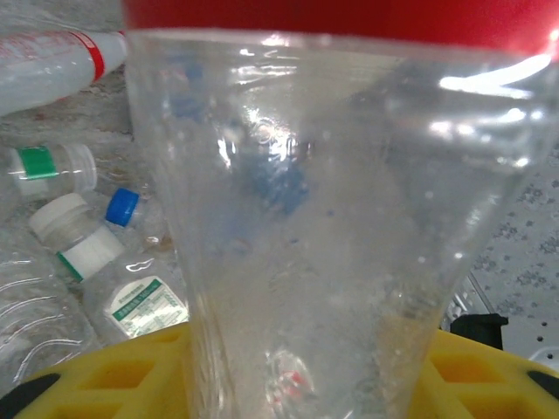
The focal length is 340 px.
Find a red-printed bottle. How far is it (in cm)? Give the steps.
Position in the image: (45, 65)
Endpoints: (60, 32), (63, 97)
Apparent size = sqrt((63 - 60)^2 + (97 - 32)^2) = 65 px
Real size: about 5.2 cm
Depth = focal length * real size / apparent size = 340 * 5.2 / 65 = 27.2 cm
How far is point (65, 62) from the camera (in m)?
0.28
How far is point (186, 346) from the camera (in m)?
0.08
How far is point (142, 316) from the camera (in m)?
0.25
